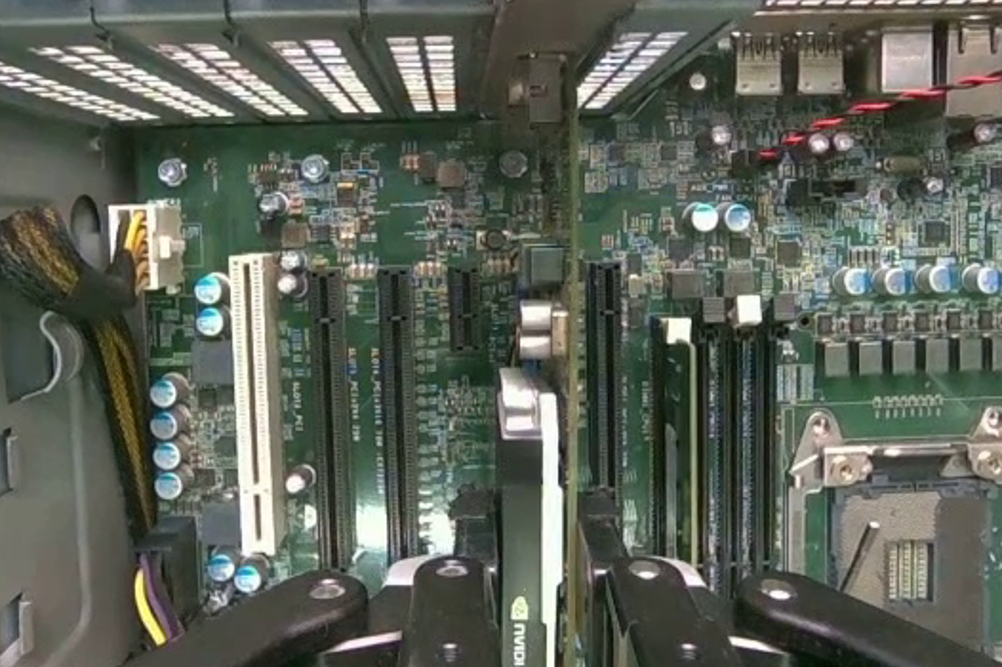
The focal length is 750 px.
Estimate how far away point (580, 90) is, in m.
0.184
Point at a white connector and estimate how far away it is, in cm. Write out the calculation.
Pixel: (254, 273)
Edges: (252, 254), (263, 553)
Size in pixels = √((263 − 252)² + (553 − 254)²) = 299 px
Real size ≈ 8.6 cm
Distance from the camera = focal length × real size / size in pixels = 750 × 8.6 / 299 = 21.6 cm
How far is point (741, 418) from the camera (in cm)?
22.8
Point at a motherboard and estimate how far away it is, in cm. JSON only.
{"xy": [821, 311], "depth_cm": 22.9}
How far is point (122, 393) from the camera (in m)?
0.210
